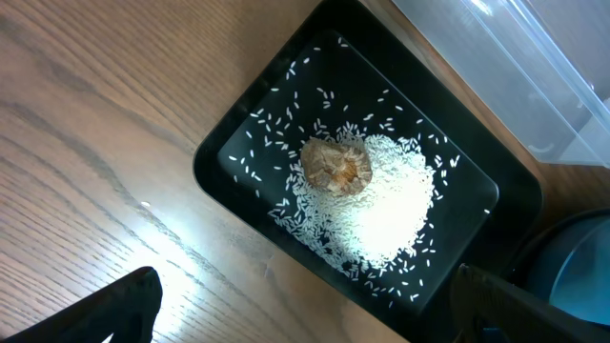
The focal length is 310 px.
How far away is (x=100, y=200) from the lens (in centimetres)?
24.1

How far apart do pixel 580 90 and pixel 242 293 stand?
0.311 meters

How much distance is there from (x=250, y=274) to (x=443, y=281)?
0.191 metres

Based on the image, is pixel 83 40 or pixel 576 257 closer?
pixel 83 40

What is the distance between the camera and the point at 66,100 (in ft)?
0.767

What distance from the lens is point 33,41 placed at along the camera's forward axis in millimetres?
228

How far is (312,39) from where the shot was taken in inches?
10.55

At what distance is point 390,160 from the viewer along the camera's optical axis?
288 mm

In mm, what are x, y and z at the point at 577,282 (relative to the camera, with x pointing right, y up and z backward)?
(277, -114, -315)

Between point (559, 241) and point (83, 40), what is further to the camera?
point (559, 241)

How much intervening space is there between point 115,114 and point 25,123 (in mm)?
62

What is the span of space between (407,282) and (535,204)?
140 mm

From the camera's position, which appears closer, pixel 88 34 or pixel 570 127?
pixel 88 34

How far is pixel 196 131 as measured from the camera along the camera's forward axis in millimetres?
254

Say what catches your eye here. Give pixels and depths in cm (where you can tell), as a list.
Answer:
- shallow black tray [238,143]: 25.8 cm
- clear tub [516,66]

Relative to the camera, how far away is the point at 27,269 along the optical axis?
23.2 cm

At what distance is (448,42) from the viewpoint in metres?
0.279

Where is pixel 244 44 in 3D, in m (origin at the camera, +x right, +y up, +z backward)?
(-0.053, 0.108, -0.260)
